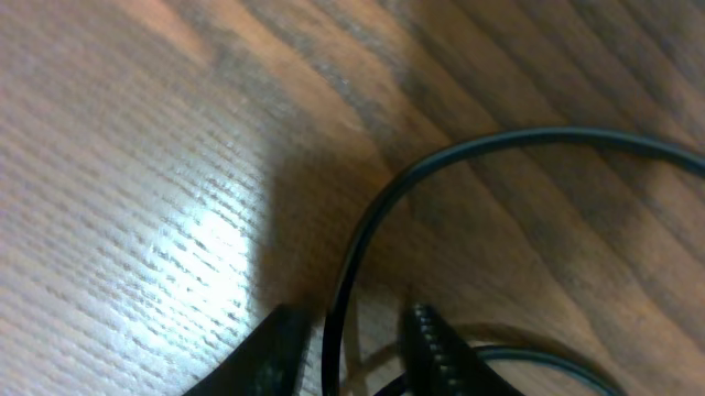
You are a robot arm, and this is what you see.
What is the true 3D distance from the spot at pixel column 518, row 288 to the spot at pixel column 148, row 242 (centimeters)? 10.1 centimeters
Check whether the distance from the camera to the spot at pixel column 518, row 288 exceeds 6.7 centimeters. yes
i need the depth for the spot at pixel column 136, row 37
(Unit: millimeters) 83 millimeters
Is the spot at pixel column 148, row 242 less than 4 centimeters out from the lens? no
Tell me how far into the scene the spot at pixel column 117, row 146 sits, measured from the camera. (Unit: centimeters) 8.7 centimeters
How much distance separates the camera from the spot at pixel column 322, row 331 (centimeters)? 9.9 centimeters
